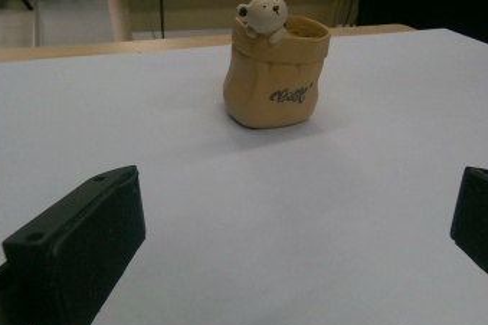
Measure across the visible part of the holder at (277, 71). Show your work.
Actual span ≈ 7.3 cm
Edges: (230, 58), (320, 73)
Span in the image = √((320 − 230)² + (73 − 58)²) = 91 px
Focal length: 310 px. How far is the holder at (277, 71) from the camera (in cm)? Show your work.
Distance from the camera = focal length × actual span ÷ span in the image = 310 × 7.3 ÷ 91 = 24.9 cm
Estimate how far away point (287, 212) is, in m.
0.197
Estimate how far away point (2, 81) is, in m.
0.281
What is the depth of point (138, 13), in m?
1.377
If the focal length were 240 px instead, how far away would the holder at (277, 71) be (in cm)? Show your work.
Distance from the camera = focal length × actual span ÷ span in the image = 240 × 7.3 ÷ 91 = 19.3 cm
